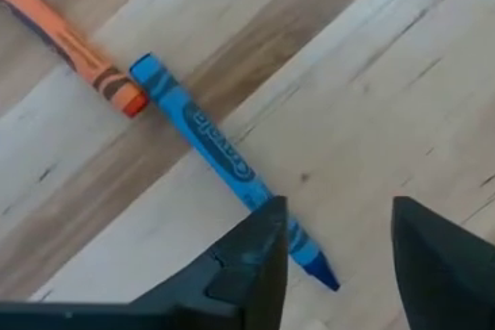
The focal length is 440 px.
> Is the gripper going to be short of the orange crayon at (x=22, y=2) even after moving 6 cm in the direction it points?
no
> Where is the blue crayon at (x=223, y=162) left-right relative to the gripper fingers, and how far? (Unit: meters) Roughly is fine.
left: 0.03
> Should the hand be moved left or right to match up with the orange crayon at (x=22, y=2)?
left
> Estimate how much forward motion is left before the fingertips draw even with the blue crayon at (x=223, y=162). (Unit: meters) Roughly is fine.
0.02
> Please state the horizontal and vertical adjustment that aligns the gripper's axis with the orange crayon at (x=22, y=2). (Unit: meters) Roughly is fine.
left: 0.09 and up: 0.05
